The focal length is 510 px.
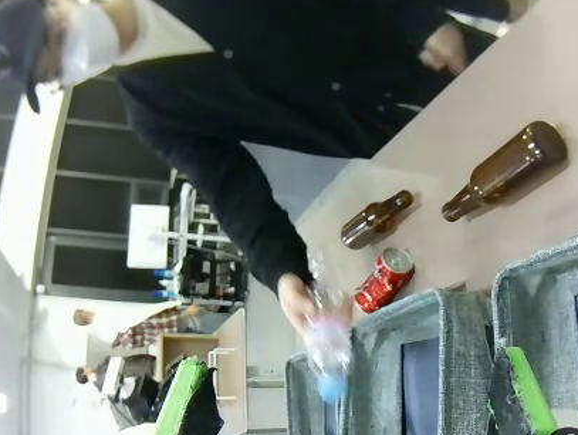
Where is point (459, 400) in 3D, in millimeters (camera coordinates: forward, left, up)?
(489, -173, -187)

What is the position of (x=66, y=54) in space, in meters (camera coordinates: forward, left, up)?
(0.733, 0.350, 0.254)

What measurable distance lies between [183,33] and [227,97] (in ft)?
0.437

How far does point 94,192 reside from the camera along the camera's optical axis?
5816 millimetres

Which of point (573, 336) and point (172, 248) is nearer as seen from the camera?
point (573, 336)

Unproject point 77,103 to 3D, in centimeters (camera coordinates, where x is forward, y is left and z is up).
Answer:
(611.0, 269.1, 145.6)

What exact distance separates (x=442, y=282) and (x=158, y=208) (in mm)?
4746

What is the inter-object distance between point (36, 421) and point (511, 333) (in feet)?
17.426

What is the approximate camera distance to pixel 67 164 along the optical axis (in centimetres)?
585.5

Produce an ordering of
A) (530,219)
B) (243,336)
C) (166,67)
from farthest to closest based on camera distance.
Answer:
(243,336) → (166,67) → (530,219)

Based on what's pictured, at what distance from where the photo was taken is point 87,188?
5814 mm

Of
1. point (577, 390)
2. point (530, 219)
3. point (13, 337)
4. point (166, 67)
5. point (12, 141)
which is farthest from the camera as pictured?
point (12, 141)

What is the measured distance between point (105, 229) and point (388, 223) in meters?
5.365

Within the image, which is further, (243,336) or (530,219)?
(243,336)

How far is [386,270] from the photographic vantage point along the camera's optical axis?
0.772m

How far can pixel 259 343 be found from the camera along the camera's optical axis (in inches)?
144.95

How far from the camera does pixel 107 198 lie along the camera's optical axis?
19.165 feet

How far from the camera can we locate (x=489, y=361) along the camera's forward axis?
51.3 cm

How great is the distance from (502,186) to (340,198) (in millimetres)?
543

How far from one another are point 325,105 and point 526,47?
0.400 m

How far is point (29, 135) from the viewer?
5439mm

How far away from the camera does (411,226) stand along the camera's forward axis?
792 millimetres

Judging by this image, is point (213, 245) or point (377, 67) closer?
point (377, 67)
